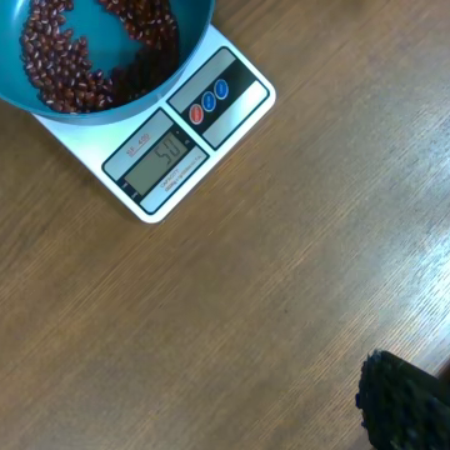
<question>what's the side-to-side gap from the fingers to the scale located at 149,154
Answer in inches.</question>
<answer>Left 0.9 in.</answer>
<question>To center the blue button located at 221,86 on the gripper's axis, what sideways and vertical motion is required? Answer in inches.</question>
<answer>Right 1.3 in / up 1.1 in.</answer>
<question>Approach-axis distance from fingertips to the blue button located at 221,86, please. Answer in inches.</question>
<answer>10.7 in.</answer>
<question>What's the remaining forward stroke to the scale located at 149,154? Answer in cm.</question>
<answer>24.0 cm.</answer>
